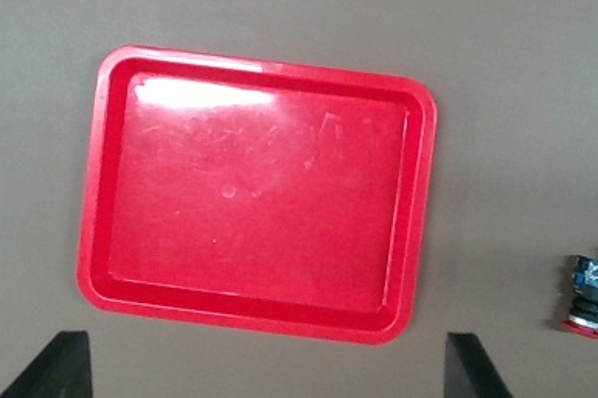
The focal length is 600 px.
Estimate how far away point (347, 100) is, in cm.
61.4
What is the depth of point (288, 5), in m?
0.612
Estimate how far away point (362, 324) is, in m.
0.607
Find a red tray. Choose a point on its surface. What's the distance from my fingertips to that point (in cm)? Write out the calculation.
Where the fingertips would meet: pixel (268, 369), depth ≈ 16.4 cm
Red tray: pixel (255, 193), depth ≈ 61.8 cm
Forward = object depth - fingertip depth = 61.8 - 16.4 = 45.4 cm
Right of the fingertips ≈ -4.2 cm
Down from the fingertips ≈ -0.9 cm
Total distance = √(forward² + right² + down²) = √(45.4² + (-4.2)² + (-0.9)²) = 45.6 cm
